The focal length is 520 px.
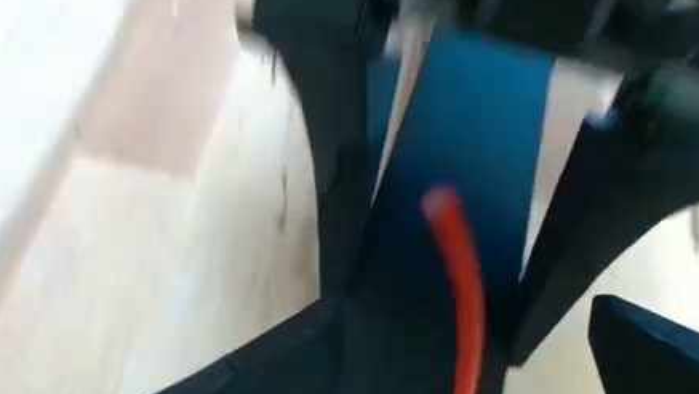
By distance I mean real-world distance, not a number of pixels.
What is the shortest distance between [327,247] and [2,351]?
0.333ft

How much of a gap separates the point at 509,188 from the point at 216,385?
124mm

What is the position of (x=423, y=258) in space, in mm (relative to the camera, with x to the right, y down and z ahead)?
(23, 19, 157)

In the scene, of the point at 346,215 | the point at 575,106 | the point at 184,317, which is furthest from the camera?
the point at 575,106

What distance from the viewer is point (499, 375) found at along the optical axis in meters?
0.145

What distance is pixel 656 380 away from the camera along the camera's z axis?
0.070 metres

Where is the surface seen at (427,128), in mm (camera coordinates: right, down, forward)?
(27, -23, 177)

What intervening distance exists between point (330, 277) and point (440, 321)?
1.38 inches

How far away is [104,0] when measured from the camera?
23.6 cm

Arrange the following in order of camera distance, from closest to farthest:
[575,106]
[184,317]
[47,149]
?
[184,317] < [47,149] < [575,106]

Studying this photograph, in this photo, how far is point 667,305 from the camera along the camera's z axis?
198 millimetres

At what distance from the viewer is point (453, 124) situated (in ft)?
0.582

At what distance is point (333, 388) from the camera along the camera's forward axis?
95 millimetres

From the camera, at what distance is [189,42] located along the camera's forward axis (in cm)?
23.1

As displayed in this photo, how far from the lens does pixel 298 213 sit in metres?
0.199

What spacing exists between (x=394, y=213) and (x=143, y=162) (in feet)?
0.321

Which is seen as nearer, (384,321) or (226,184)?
(384,321)

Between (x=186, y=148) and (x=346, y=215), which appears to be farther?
(x=186, y=148)

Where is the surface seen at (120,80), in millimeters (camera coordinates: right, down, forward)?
(-89, -45, 217)

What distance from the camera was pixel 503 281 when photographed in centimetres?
15.2

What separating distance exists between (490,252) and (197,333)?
9.7 cm

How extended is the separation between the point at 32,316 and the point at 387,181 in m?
0.117

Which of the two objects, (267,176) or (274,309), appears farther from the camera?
(267,176)
